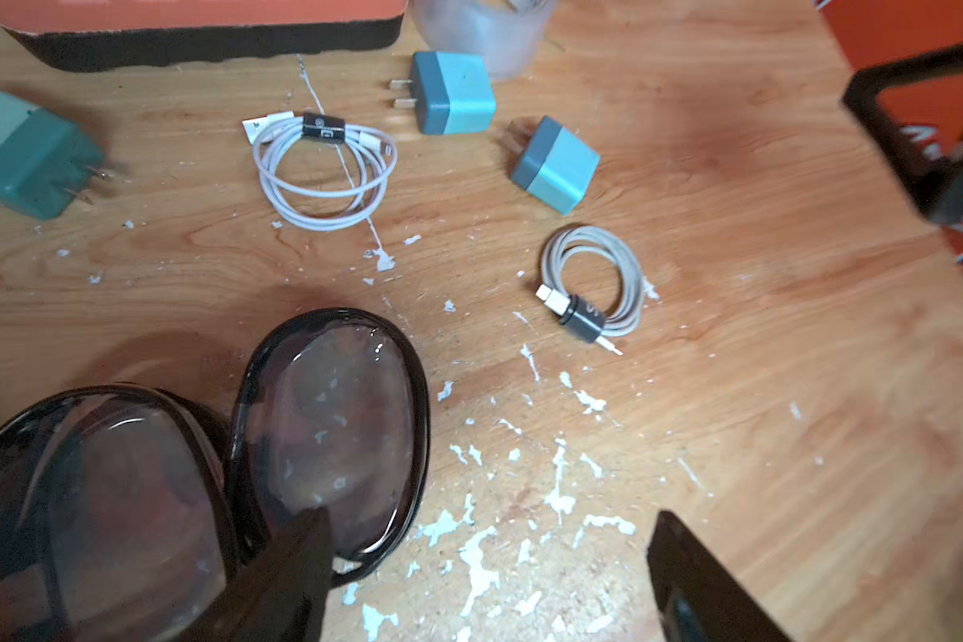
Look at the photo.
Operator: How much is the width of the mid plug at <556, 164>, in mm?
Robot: Width-wise, the mid plug at <556, 164> comes in at 43 mm.
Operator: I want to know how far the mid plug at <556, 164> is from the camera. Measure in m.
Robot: In this image, the depth of the mid plug at <556, 164> is roughly 0.250 m.
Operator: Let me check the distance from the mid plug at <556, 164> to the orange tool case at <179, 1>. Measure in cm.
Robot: The actual distance between the mid plug at <556, 164> and the orange tool case at <179, 1> is close to 20.2 cm.
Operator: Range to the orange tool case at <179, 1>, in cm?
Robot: The orange tool case at <179, 1> has a depth from the camera of 18.8 cm.
